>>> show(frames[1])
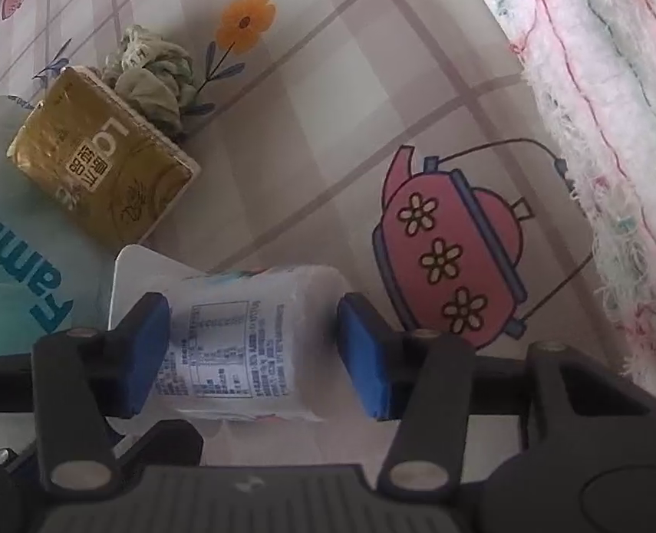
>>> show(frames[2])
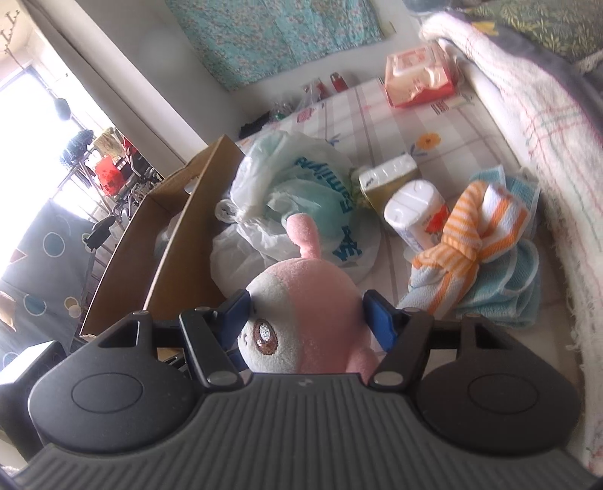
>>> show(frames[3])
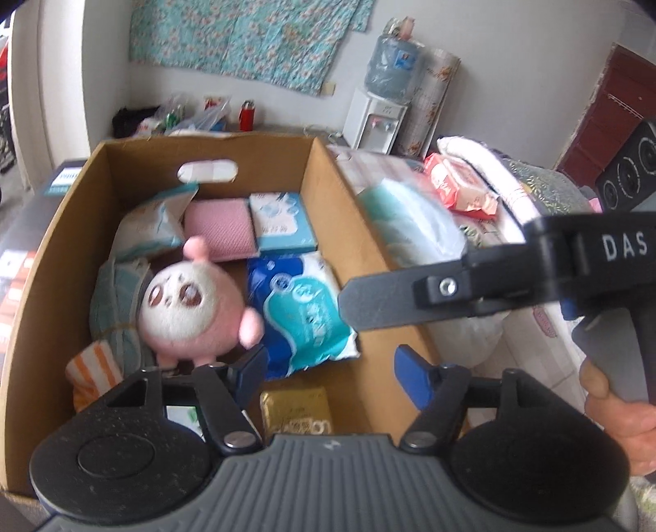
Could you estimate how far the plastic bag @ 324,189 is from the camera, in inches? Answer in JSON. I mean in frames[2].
{"estimate_in": 11.7}
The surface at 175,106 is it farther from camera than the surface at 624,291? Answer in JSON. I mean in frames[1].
{"estimate": true}
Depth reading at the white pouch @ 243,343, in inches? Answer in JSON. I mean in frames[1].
{"estimate_in": 5.1}
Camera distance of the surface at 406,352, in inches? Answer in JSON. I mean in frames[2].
{"estimate_in": 2.6}
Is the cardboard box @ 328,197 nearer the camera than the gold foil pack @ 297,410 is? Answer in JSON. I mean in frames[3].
{"estimate": false}
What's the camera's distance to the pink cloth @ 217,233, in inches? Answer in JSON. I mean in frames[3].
{"estimate_in": 13.5}
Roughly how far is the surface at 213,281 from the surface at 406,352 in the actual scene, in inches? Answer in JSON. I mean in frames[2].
{"estimate_in": 12.9}
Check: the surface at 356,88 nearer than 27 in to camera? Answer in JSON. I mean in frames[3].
{"estimate": false}
